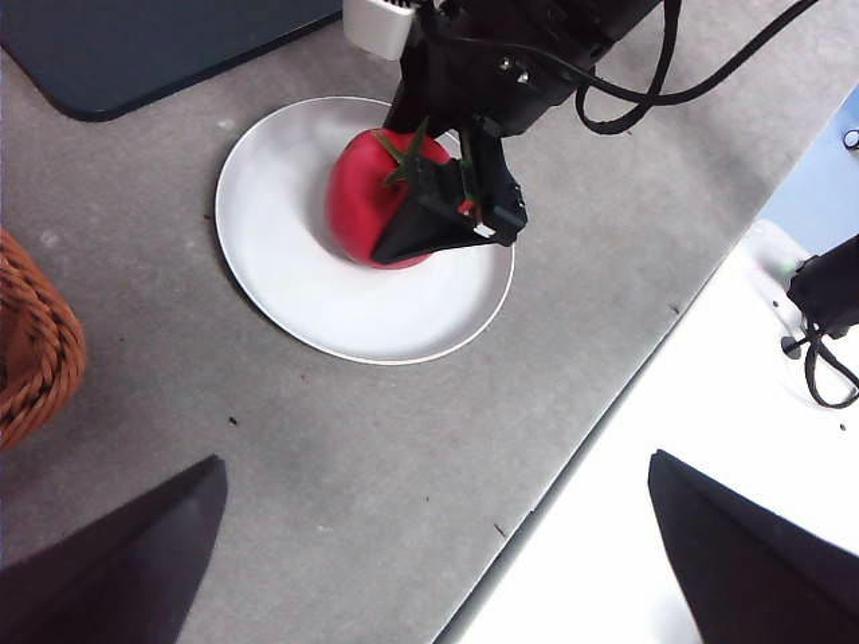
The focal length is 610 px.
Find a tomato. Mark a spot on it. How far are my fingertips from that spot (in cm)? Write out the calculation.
Where the fingertips would meet: at (444, 469), depth ≈ 12.3 cm
Tomato: at (363, 204), depth ≈ 32.8 cm
Ahead = object depth - fingertip depth = 32.8 - 12.3 = 20.5 cm
Right of the fingertips ≈ -4.2 cm
Down from the fingertips ≈ -9.3 cm
Straight-line distance = √(ahead² + right² + down²) = √(20.5² + (-4.2)² + (-9.3)²) = 22.9 cm
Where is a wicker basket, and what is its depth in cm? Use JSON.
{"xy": [43, 349], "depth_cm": 24.4}
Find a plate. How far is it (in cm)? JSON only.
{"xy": [363, 314], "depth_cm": 36.5}
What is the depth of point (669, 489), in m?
0.111
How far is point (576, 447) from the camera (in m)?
0.385
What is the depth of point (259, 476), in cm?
31.4
